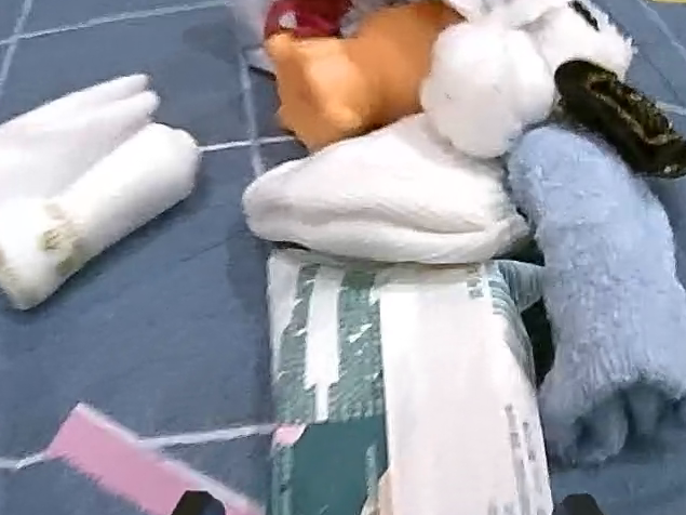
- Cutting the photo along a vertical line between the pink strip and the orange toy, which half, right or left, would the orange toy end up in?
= right
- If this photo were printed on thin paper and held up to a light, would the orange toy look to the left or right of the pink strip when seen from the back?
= left
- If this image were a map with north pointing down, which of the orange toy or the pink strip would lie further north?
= the pink strip
